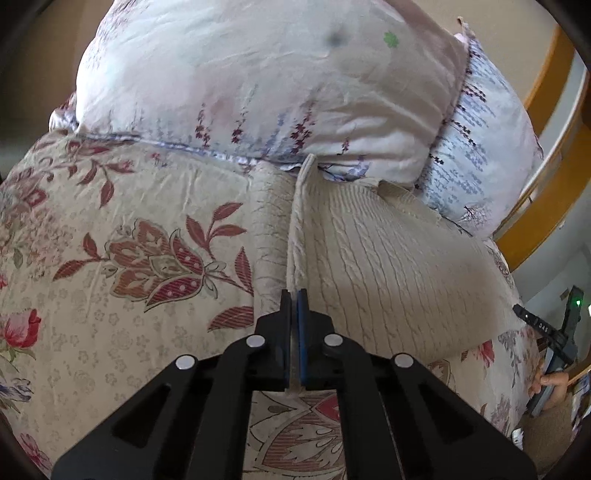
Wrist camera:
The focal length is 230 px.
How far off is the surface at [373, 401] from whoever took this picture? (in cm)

I'd estimate 5 centimeters.

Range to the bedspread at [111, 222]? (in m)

The depth is 0.14 meters.

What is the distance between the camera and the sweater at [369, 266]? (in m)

I'd estimate 0.19 meters.

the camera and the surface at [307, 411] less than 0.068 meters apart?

no

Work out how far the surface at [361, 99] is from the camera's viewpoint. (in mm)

Maybe 197 millimeters.

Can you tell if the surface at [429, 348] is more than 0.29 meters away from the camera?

no

